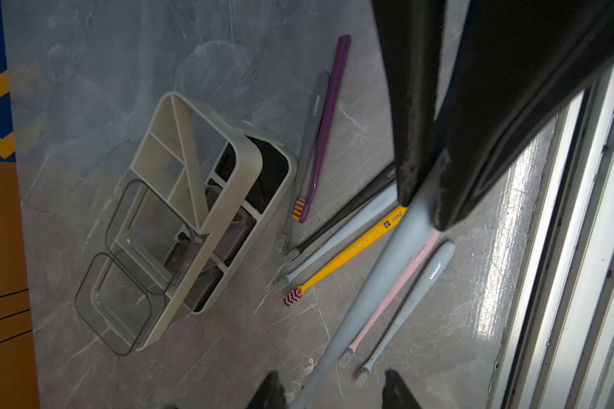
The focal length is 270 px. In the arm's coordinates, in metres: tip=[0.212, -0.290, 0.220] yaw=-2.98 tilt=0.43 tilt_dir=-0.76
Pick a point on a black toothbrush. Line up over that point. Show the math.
Black toothbrush: at (383, 180)
Going straight down, the gripper lands at: (344, 358)
Error right in the picture ≈ -0.003 m
Error up in the picture ≈ 0.076 m
Picture right, in the arm's axes = (cos(yaw), sin(yaw)) = (cos(-2.98), sin(-2.98)) = (-0.987, -0.161)
Picture up, in the arm's axes = (-sin(yaw), cos(yaw)) = (0.161, -0.987)
Move = error right * picture right + error up * picture up = -0.003 * (-0.987, -0.161) + 0.076 * (0.161, -0.987) = (0.015, -0.075) m
Target = tip + move = (0.212, -0.290) + (0.015, -0.075) = (0.227, -0.365) m
Distance to move = sqrt(0.015^2 + (-0.075)^2) = 0.076 m
Already lined up (within 0.02 m)? 0.076 >= 0.02, so no
